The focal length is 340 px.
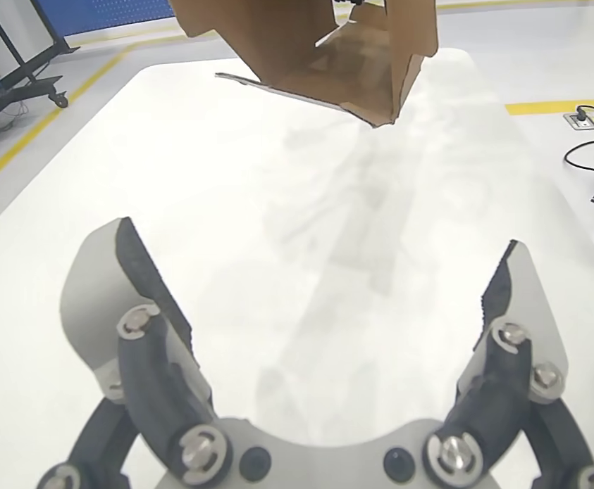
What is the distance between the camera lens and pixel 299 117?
1.468 ft

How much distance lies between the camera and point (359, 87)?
0.668 ft

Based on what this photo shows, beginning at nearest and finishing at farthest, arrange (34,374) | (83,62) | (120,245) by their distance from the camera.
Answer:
(120,245), (34,374), (83,62)

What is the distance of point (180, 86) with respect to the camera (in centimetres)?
56.7

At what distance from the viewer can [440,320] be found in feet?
0.773

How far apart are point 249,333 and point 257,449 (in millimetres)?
193

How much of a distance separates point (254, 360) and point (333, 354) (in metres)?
0.054

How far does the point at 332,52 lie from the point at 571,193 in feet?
3.898

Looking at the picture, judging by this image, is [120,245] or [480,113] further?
[480,113]

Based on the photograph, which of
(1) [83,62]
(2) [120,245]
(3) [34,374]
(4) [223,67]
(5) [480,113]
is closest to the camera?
(2) [120,245]

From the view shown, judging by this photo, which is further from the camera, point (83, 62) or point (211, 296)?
point (83, 62)

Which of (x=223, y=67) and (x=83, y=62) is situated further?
(x=83, y=62)

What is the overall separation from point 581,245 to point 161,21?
11.370 feet

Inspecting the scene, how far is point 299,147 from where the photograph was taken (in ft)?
1.327

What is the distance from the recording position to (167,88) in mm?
565

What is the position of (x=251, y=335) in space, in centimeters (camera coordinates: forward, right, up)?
(25.1, -3.2, -6.6)

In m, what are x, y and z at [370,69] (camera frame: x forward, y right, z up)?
(0.223, 0.051, 0.122)

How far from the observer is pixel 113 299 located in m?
0.086

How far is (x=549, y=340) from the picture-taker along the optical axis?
0.253 ft

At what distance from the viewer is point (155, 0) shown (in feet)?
8.741

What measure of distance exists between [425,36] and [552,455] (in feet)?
0.477

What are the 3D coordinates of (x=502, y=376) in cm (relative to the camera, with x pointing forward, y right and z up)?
(6.8, 4.3, -2.8)

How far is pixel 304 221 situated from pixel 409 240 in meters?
0.099
